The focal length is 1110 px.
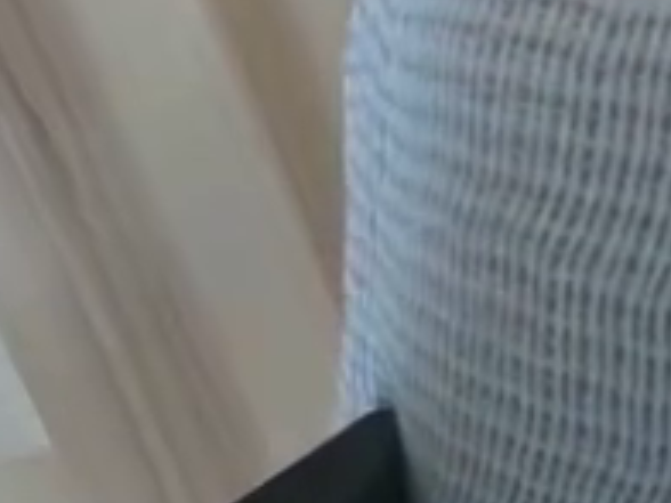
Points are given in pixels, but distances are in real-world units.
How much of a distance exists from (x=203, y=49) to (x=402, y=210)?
48 mm

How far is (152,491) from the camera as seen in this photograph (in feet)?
0.488

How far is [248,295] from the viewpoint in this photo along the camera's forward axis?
0.450ft

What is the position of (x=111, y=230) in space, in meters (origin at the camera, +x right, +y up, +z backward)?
(-0.026, 0.002, -0.141)

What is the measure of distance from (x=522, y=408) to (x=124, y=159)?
0.226ft

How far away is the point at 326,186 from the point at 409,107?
0.131ft

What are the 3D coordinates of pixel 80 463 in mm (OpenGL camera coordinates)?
(-32, -27, -152)

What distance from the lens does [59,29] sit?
0.137 meters

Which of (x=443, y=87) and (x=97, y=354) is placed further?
(x=97, y=354)

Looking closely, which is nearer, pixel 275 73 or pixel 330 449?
pixel 330 449

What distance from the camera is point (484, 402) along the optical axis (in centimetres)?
8.8

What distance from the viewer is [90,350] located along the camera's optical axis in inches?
5.78

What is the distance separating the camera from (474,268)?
88mm

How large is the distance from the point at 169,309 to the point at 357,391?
4.6cm

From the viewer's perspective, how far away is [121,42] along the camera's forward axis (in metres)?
0.135

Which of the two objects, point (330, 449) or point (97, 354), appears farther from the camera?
point (97, 354)

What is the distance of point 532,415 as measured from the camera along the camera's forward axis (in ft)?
0.283

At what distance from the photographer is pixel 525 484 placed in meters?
0.087

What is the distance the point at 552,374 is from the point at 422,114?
0.023m

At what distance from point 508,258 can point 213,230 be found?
58 mm

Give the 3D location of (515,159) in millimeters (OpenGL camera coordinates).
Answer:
(14, 7, -84)
